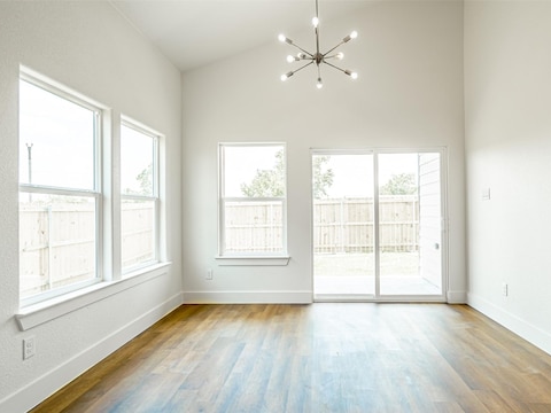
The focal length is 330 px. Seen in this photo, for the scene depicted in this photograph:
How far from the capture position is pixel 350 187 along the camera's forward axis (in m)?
4.41

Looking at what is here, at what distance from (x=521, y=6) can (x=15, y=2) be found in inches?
157

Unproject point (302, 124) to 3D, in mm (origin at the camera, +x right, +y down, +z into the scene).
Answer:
(368, -1079, 4376)

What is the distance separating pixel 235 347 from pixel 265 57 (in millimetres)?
3519

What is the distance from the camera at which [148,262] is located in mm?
3998

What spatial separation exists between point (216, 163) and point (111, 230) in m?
1.72

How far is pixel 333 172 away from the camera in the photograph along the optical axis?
4.42 metres

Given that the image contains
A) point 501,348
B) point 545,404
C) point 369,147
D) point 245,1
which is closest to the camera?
point 545,404

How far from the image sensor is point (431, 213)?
4273 millimetres

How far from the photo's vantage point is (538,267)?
2.73 metres

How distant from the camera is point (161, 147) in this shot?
4201 millimetres

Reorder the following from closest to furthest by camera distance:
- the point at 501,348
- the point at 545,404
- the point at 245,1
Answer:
the point at 545,404 < the point at 501,348 < the point at 245,1

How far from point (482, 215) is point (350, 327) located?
2.04 meters

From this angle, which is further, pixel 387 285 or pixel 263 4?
pixel 387 285

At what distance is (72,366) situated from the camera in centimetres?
261

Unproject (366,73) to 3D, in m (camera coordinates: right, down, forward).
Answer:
(1.21, -1.74, 4.28)

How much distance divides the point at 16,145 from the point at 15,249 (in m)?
0.64

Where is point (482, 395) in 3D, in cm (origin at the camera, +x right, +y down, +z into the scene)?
(136, 124, 206)

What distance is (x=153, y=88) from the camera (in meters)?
3.88

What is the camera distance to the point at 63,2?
2.59 m

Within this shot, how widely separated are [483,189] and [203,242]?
139 inches

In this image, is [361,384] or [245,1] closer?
[361,384]

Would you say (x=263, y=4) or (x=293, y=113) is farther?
(x=293, y=113)
